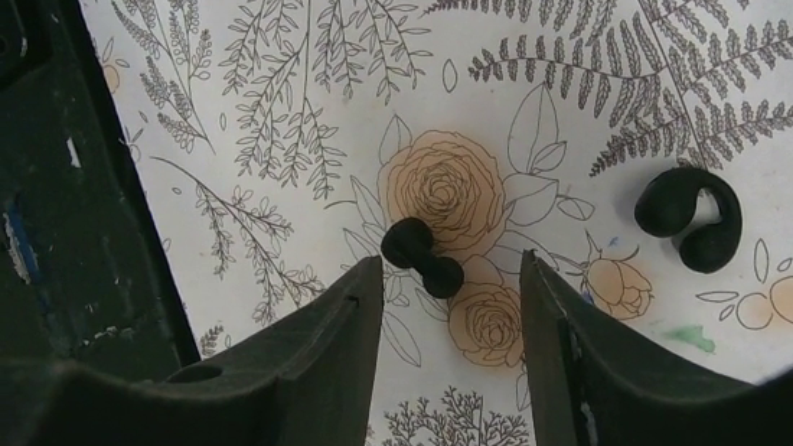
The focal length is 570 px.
> How far must the fingertips go to be at the black earbud seen at (665,208) (millimetres)? A rough figure will do. Answer in JSON.
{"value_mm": 56}
